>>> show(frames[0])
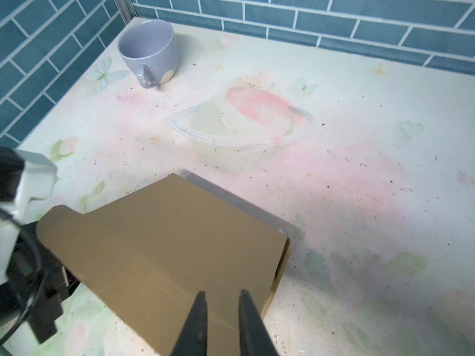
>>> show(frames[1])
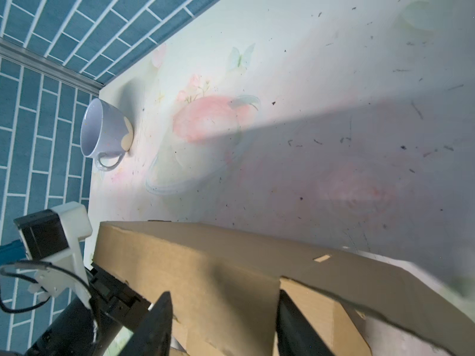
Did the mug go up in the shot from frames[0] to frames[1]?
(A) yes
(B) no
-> B
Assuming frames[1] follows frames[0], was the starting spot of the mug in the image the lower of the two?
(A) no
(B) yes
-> A
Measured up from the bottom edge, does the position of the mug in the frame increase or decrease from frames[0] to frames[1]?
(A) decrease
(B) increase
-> A
